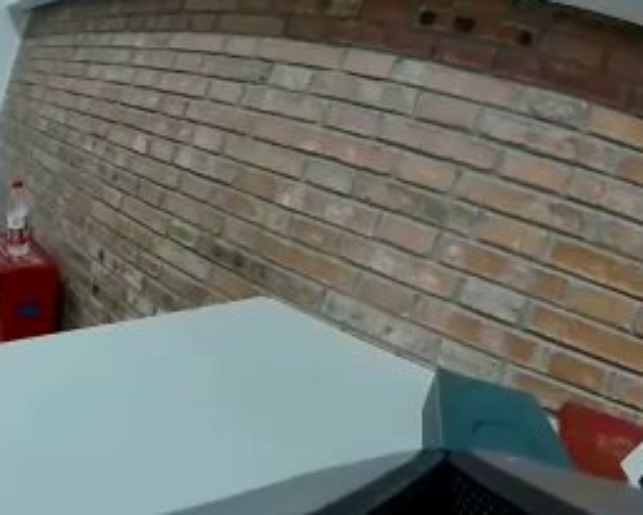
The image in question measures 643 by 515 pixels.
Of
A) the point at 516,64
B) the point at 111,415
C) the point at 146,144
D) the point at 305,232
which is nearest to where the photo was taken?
the point at 111,415

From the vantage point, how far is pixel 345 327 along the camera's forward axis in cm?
72.8

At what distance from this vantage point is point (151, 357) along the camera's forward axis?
0.48m

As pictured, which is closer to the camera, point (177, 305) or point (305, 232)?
point (305, 232)

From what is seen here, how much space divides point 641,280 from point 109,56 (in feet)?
5.26

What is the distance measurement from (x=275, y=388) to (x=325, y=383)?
7.7 cm

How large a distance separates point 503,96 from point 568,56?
136mm

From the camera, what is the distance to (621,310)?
46.8 cm

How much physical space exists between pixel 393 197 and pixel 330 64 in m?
0.32

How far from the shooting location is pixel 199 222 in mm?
932

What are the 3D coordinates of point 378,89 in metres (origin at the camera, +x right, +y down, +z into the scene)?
(0.096, -0.323, 0.691)

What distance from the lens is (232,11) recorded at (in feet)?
2.96

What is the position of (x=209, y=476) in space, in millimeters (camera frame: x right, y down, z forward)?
(-107, 190, 317)

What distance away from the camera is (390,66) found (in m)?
0.68

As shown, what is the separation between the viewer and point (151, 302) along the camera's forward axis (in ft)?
3.41

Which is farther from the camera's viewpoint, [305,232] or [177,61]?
[177,61]

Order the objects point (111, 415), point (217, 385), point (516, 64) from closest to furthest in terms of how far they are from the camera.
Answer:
point (111, 415)
point (217, 385)
point (516, 64)

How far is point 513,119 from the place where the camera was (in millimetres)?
561

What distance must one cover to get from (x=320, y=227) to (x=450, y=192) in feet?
0.87

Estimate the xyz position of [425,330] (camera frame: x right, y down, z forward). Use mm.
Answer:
(180, 130, 644)

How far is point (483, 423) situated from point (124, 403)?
1.248 feet

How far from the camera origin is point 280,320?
0.72 metres

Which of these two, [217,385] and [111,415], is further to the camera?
[217,385]
